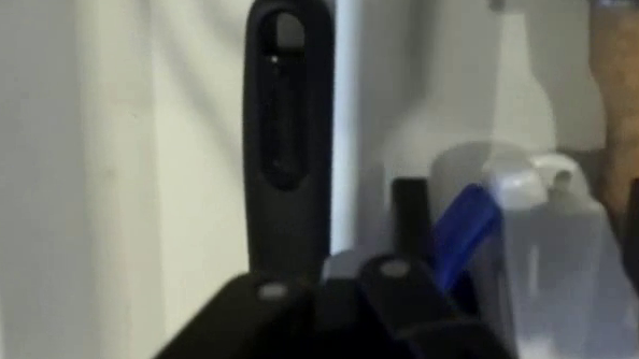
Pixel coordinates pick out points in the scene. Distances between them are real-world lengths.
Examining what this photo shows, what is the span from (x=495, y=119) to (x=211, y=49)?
8.1 cm

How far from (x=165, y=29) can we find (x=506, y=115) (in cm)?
9.7

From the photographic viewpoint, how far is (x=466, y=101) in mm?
210

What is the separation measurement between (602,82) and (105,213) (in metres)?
0.146

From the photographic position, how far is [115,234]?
243mm

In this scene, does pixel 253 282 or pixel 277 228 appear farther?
pixel 277 228

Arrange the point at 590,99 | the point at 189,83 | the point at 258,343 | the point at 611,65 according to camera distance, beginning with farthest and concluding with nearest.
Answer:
the point at 189,83
the point at 590,99
the point at 611,65
the point at 258,343

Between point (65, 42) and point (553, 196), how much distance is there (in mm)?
136

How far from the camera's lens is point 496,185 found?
195mm

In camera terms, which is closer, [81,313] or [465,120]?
[465,120]

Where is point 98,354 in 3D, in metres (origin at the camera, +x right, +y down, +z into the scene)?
(-0.067, 0.053, 0.251)

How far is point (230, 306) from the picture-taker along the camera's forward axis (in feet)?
0.380

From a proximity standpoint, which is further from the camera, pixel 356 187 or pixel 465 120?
pixel 465 120

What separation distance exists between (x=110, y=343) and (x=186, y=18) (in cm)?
10.4

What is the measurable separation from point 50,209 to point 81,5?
0.056m

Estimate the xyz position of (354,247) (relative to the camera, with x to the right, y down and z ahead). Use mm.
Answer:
(9, 16, 188)

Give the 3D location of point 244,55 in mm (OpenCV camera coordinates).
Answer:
(-19, -33, 206)

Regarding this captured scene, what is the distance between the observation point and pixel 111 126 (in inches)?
9.13

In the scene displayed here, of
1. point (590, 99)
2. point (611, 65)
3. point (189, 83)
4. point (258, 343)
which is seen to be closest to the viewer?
point (258, 343)

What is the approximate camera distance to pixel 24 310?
0.219 metres

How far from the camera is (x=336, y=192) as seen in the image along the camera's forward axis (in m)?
0.181

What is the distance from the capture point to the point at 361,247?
18.9 cm

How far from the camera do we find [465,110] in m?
0.211
